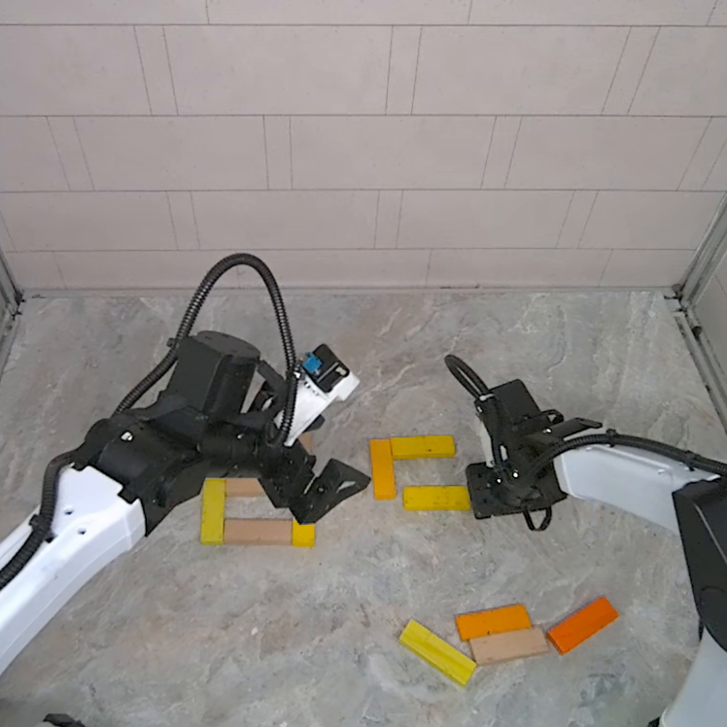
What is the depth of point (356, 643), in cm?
85.6
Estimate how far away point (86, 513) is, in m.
0.49
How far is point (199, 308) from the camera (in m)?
0.58
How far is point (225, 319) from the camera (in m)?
1.20
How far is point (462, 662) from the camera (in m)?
0.82
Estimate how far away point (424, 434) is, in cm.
105.0
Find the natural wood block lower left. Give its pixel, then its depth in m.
(240, 531), 0.943 m
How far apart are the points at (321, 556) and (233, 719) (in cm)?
21.6
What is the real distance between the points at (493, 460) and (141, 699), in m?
0.48
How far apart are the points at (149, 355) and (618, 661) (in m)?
0.78
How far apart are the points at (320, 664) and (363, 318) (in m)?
0.56
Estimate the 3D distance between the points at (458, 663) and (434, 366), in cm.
46.2
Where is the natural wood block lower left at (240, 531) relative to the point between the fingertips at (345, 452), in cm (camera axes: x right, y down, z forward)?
-13.2, 13.3, 20.4
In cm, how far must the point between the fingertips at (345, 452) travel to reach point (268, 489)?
10.5
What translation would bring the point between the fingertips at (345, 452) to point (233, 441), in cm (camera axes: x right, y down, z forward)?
-10.1, -2.6, -11.6
